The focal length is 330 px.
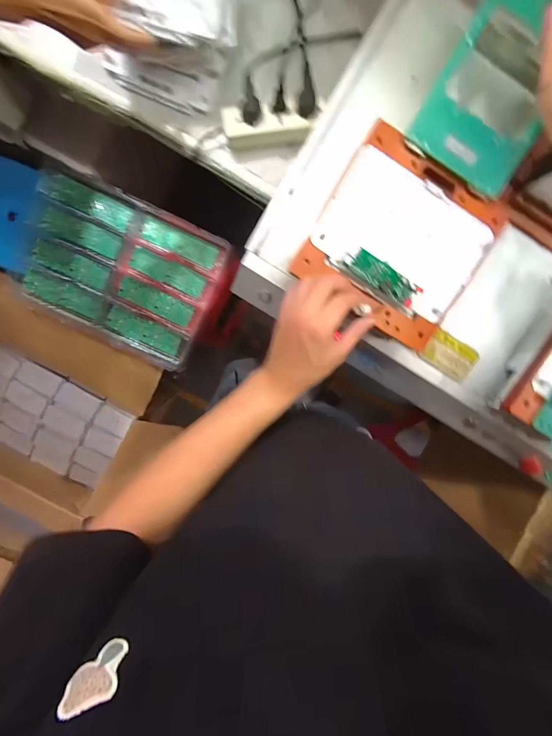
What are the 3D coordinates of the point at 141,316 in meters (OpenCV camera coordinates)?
(-0.360, -0.139, 0.886)

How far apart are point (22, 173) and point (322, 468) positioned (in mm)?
1046

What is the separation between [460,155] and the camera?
14.84 inches

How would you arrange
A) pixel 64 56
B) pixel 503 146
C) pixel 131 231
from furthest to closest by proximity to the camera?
pixel 131 231
pixel 64 56
pixel 503 146

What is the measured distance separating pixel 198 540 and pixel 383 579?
6.88 inches

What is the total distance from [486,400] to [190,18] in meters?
0.686

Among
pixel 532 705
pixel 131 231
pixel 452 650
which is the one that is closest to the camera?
pixel 532 705

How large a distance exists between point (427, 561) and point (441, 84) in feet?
1.604

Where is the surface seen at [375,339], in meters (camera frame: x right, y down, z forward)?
(0.144, -0.041, 0.477)

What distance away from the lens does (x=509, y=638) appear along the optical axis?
248 millimetres

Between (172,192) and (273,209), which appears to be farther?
(172,192)

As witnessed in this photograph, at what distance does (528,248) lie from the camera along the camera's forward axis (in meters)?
0.458

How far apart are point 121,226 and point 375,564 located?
0.894 m

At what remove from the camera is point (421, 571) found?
0.983ft

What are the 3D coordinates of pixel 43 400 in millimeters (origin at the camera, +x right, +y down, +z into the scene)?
(-813, 116, 1157)

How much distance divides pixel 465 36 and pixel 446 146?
106 mm

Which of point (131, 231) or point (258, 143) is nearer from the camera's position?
point (258, 143)

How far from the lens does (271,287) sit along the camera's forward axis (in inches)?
18.61

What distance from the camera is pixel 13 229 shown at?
2.875 ft

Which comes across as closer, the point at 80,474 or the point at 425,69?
the point at 425,69

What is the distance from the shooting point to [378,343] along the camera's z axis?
47.8 cm

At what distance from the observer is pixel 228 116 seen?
532mm

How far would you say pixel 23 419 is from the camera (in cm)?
121.5
